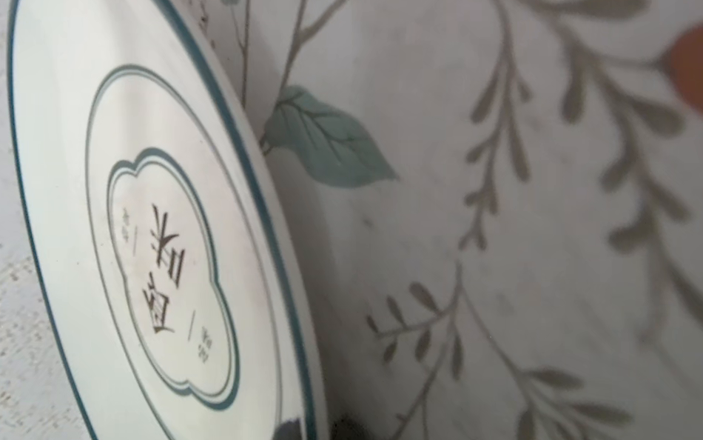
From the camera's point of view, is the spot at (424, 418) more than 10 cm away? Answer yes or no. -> no
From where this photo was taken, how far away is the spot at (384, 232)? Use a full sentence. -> Measured from the camera, the spot at (384, 232) is 8.1 cm away.
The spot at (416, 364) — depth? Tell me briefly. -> The spot at (416, 364) sits 8.1 cm from the camera.
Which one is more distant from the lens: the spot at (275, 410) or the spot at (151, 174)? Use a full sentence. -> Between the spot at (275, 410) and the spot at (151, 174), the one lying at greater depth is the spot at (151, 174).
